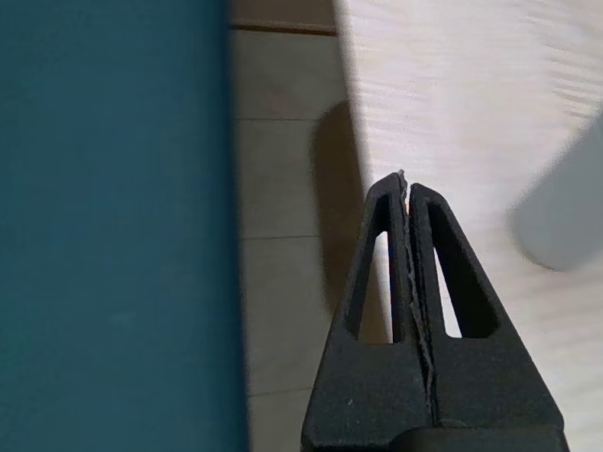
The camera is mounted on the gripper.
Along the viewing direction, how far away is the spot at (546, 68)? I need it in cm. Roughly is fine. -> About 43 cm.
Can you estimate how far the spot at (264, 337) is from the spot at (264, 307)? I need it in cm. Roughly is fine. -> About 7 cm.
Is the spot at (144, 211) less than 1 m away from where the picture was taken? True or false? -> True.
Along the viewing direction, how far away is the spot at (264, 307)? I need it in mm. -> About 1113 mm.
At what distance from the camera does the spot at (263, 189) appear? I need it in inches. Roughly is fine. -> About 49 in.
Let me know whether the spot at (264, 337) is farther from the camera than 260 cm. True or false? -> False.
